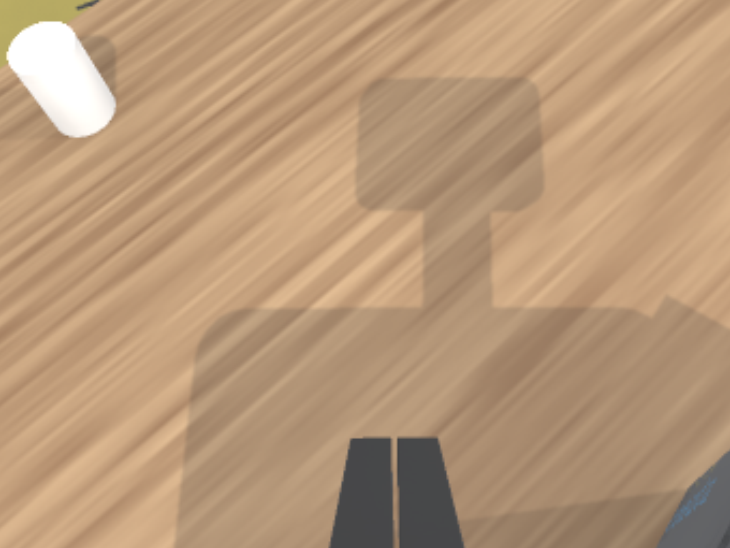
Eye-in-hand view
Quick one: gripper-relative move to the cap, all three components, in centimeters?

left 8.7 cm / up 2.3 cm / forward 12.8 cm

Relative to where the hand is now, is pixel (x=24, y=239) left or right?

left

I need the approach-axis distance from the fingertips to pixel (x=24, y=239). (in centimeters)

11.6 cm

